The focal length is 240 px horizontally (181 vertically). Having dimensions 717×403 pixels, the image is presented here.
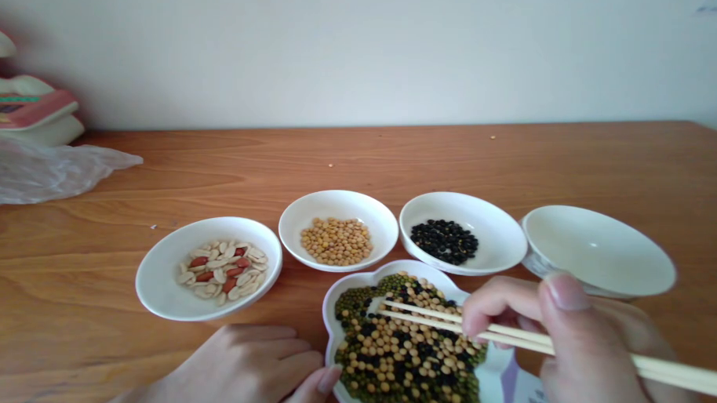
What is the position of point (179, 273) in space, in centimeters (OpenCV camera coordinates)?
(-17.3, 9.4, 21.6)

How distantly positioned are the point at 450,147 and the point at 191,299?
47.4 cm

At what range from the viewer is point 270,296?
0.767 ft

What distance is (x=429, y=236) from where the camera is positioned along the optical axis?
0.974 ft

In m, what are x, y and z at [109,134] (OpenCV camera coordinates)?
(-0.467, -0.167, 0.397)

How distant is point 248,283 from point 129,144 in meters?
0.406

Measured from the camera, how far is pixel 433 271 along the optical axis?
0.784 feet

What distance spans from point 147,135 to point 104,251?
0.304 meters

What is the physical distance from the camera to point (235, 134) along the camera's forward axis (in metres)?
0.424

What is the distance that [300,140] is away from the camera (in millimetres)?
430

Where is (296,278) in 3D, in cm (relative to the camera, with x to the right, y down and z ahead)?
(-6.6, 10.9, 25.3)

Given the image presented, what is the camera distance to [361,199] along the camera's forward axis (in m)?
0.273

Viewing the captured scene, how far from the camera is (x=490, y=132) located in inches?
20.40

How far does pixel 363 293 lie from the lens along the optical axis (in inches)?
9.48

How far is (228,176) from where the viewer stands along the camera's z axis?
34.9cm
